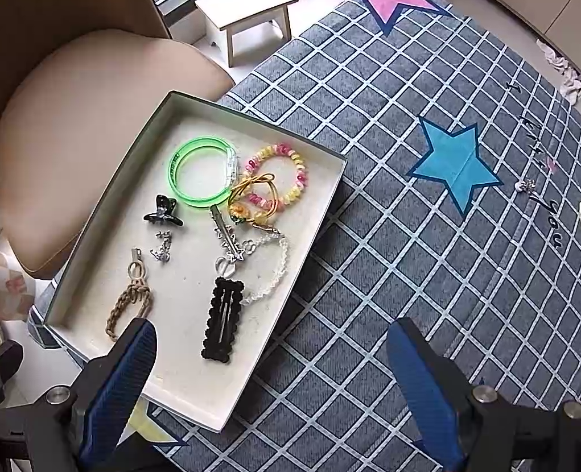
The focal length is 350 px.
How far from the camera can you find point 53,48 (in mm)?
545

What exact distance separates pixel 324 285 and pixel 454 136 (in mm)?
253

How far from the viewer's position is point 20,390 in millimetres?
774

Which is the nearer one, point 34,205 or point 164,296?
point 164,296

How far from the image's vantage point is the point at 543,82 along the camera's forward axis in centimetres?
44.2

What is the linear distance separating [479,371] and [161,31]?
0.756 m

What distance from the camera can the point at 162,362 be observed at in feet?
1.032

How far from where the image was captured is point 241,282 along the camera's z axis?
32.5 cm

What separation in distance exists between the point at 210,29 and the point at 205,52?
0.319ft

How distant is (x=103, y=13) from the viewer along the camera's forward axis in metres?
0.523

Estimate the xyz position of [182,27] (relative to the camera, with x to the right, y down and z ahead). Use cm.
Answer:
(-35.3, -70.5, 98.5)

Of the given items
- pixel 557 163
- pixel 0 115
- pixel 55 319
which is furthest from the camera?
pixel 0 115

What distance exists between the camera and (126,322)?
1.051 feet

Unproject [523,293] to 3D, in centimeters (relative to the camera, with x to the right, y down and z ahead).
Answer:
(28.3, 7.0, 35.2)

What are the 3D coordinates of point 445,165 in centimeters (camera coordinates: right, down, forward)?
(18.7, -8.4, 38.5)

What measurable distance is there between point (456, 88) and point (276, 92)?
25.1 centimetres

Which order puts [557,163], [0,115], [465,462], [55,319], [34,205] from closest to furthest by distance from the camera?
1. [465,462]
2. [55,319]
3. [557,163]
4. [34,205]
5. [0,115]

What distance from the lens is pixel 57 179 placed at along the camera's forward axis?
482 mm

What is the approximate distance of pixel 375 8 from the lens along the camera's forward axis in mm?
444

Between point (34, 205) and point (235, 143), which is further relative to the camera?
point (34, 205)

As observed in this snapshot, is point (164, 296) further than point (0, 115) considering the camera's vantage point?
No

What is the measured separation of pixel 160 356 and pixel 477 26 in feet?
2.206

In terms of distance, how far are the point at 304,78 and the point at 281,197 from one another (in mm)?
164
